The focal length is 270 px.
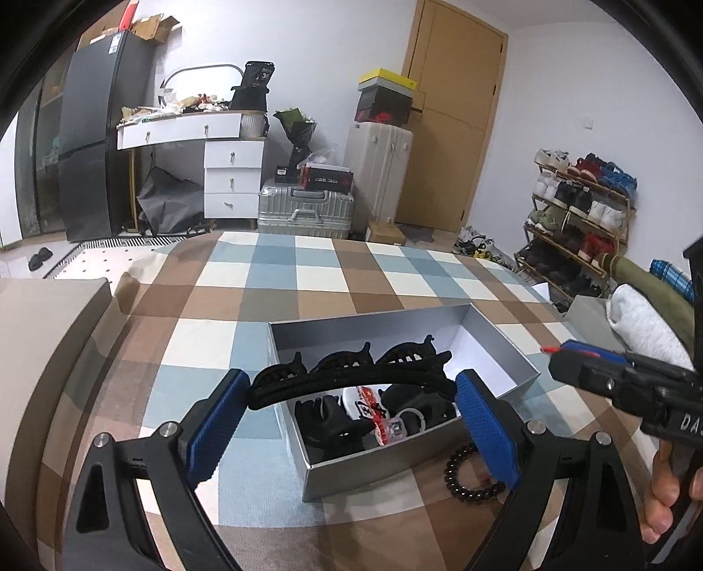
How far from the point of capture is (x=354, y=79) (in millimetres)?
1394

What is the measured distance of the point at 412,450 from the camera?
5.08 inches

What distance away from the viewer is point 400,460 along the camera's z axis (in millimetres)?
133

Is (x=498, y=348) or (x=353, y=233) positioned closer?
(x=498, y=348)

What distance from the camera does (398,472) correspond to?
152 mm

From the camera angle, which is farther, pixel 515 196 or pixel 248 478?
pixel 515 196

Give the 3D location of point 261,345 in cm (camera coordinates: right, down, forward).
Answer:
(-8.1, 4.1, 23.0)

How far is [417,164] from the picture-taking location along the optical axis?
1.87 m

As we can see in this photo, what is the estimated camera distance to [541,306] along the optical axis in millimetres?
423

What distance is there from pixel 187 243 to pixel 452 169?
7.078ft

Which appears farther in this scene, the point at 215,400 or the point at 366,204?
the point at 366,204

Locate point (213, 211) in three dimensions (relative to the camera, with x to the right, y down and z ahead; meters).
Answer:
(-0.808, -0.513, 1.374)

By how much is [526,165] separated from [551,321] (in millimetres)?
1777

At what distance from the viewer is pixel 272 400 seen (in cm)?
10.3

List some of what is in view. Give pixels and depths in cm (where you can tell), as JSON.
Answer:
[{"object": "white badge", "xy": [374, 409], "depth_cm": 16.2}, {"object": "beige pillow", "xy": [40, 334]}, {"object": "black toothed headband", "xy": [352, 374], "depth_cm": 10.8}, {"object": "grey open box", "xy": [374, 321], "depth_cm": 19.7}]

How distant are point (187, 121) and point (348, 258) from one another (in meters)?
1.37

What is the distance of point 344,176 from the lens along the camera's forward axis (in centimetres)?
121.8

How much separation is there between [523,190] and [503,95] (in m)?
0.94
